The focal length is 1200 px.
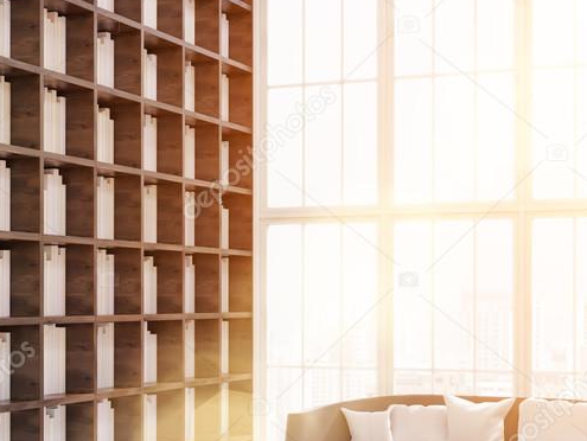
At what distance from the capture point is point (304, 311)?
804 cm

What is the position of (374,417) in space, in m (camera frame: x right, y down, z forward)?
(0.46, 1.13, 6.94)

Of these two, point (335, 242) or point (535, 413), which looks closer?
point (535, 413)

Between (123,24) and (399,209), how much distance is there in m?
2.24

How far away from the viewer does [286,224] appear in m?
8.12

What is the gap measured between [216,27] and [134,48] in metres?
1.07

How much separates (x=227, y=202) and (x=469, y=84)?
175 cm

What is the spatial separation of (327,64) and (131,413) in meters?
2.77

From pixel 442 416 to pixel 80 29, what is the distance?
2.96 m

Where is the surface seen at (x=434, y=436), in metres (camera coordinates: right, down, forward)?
(0.79, 1.22, 6.84)

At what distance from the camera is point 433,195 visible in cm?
779

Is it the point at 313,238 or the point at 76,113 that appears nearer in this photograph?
the point at 76,113

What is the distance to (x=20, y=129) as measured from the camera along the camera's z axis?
19.0 feet

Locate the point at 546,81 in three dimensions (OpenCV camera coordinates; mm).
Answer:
(1557, -863, 7589)

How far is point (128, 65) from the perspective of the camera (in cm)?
682

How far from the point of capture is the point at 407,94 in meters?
7.87

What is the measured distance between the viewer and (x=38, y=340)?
5.77m

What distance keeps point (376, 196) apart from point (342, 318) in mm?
831

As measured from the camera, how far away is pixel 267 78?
26.9 feet

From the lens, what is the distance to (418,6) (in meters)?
7.86
